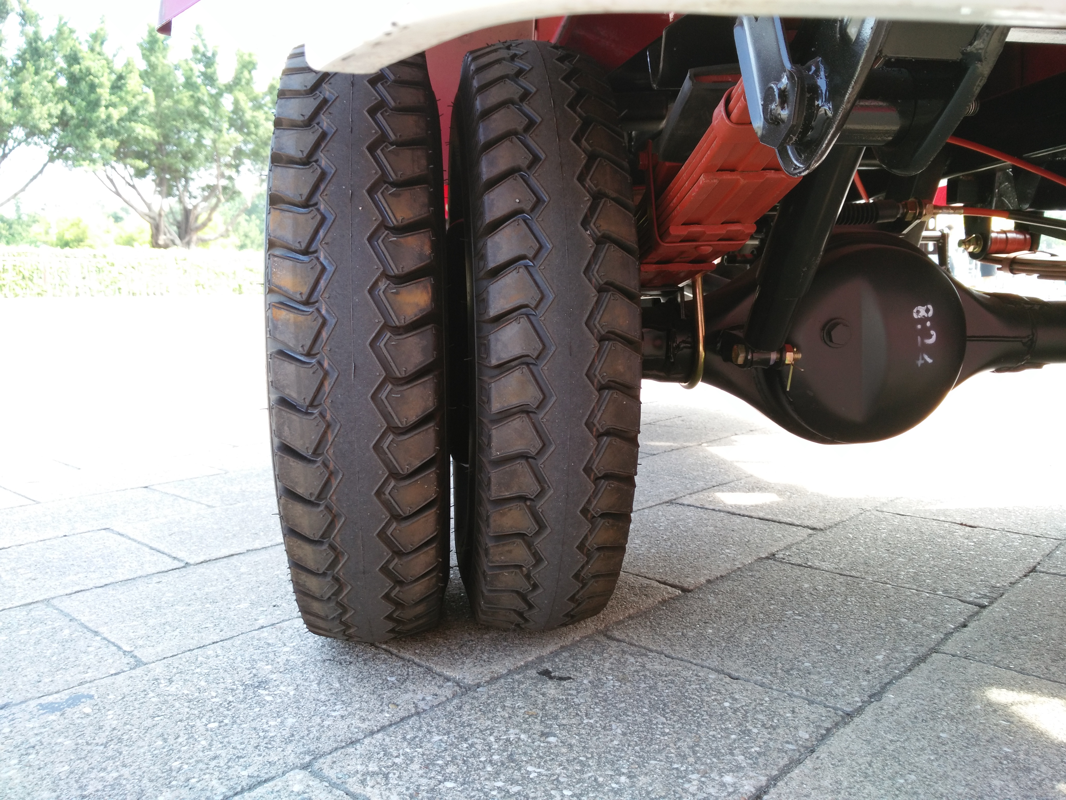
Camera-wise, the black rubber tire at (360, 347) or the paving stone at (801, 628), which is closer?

The black rubber tire

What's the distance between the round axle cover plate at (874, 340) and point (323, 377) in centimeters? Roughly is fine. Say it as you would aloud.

Seventy-four centimetres

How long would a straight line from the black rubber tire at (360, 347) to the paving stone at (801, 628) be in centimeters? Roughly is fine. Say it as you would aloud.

Sixty-one centimetres

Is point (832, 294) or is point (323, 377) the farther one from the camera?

Point (832, 294)

